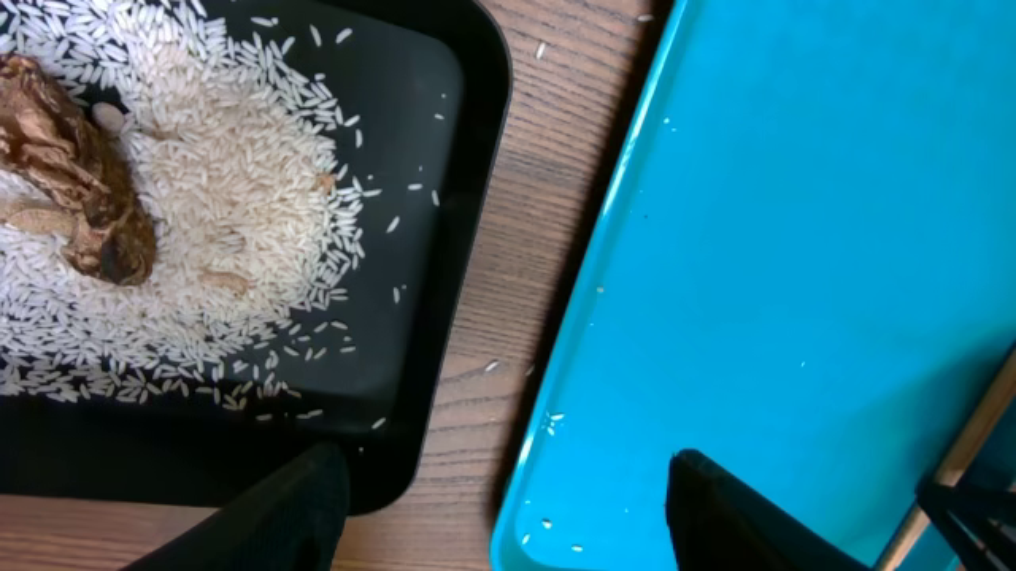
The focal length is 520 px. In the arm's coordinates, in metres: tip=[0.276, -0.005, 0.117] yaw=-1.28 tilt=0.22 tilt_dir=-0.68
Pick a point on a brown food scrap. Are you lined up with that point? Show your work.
Brown food scrap: at (57, 151)
Where the gripper would land: (459, 297)
Error right in the picture ≈ -0.118 m
Error up in the picture ≈ 0.050 m
Picture right, in the arm's axes = (cos(yaw), sin(yaw)) = (cos(-1.28), sin(-1.28)) = (0.287, -0.958)
Picture up, in the arm's axes = (-sin(yaw), cos(yaw)) = (0.958, 0.287)
Move = error right × picture right + error up × picture up = -0.118 × (0.287, -0.958) + 0.050 × (0.958, 0.287) = (0.014, 0.127) m
New position = tip + move = (0.276, -0.005) + (0.014, 0.127) = (0.290, 0.122) m
Length of the move = √(0.014² + 0.127²) = 0.128 m
Lined up (within 0.02 m)? 0.128 ≥ 0.02, so no
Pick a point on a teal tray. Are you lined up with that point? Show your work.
Teal tray: at (788, 330)
Where the gripper would land: (459, 297)
Error right in the picture ≈ 0.162 m
Error up in the picture ≈ -0.038 m
Picture right, in the arm's axes = (cos(yaw), sin(yaw)) = (cos(-1.28), sin(-1.28)) = (0.287, -0.958)
Picture up, in the arm's axes = (-sin(yaw), cos(yaw)) = (0.958, 0.287)
Move = error right × picture right + error up × picture up = 0.162 × (0.287, -0.958) + (-0.038) × (0.958, 0.287) = (0.010, -0.166) m
New position = tip + move = (0.276, -0.005) + (0.010, -0.166) = (0.286, -0.171) m
Length of the move = √(0.010² + (-0.166)²) = 0.166 m
Lined up (within 0.02 m)? 0.166 ≥ 0.02, so no
